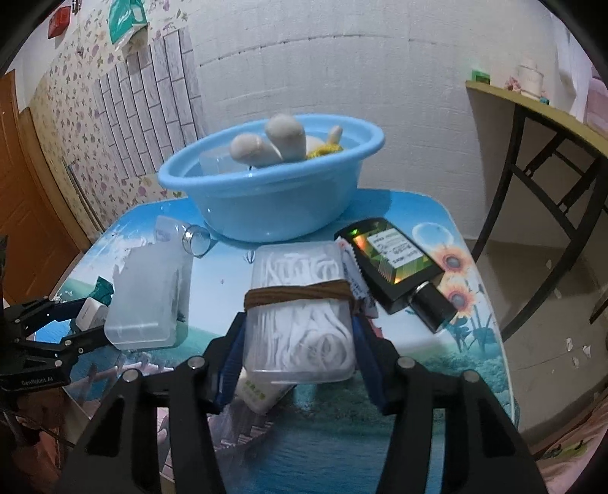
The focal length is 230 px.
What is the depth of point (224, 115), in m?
0.676
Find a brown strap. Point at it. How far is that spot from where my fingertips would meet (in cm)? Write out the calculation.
Where the fingertips would meet: at (303, 320), depth ~ 12.9 cm
Brown strap: at (336, 288), depth ~ 11.5 cm
Forward = object depth - fingertip depth = 11.5 - 12.9 = -1.4 cm
Right of the fingertips ~ 1.6 cm
Down from the fingertips ~ -2.0 cm
Straight-line distance = sqrt(forward**2 + right**2 + down**2) = sqrt((-1.4)**2 + 1.6**2 + (-2.0)**2) = 2.9 cm
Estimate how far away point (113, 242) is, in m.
0.305
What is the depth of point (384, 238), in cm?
19.3
